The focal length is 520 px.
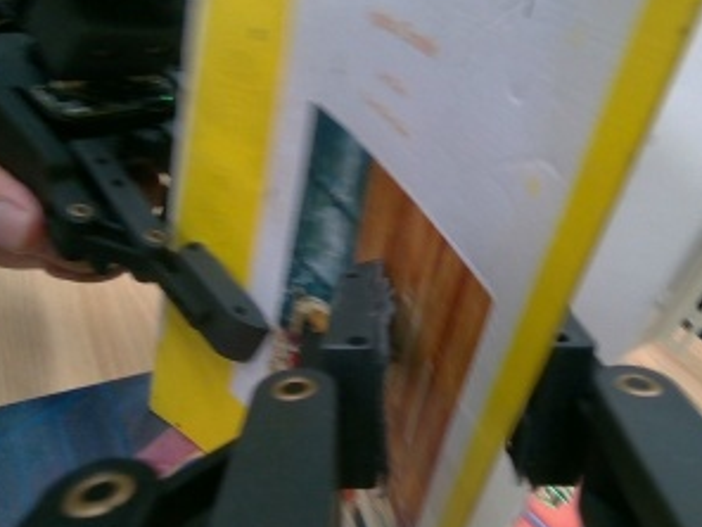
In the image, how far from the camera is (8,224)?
182 mm

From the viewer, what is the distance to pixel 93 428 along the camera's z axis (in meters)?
0.21

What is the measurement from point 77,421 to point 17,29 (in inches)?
5.91

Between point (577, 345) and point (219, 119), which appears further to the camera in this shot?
point (219, 119)

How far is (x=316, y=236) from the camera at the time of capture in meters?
0.15

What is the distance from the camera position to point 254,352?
175 millimetres

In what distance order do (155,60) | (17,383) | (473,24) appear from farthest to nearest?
(17,383)
(155,60)
(473,24)

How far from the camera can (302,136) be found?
0.486ft

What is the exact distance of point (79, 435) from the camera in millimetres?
208

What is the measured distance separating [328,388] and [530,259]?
46 millimetres

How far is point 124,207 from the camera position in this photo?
176 millimetres

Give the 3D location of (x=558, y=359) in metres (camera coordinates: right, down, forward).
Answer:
(0.031, 0.014, 0.074)

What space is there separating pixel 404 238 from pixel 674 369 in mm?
434

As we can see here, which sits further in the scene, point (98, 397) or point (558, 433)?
point (98, 397)

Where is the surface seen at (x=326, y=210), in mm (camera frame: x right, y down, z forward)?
(-7, -15, 148)

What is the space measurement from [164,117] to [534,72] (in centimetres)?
15.3

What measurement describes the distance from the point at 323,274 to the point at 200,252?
0.161 feet

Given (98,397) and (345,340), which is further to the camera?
(98,397)

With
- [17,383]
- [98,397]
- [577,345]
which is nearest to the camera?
[577,345]

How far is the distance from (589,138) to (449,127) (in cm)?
3.3

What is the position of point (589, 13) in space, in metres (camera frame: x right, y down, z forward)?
(0.039, -0.041, 0.081)

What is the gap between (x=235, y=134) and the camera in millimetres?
164

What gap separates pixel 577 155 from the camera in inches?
3.31
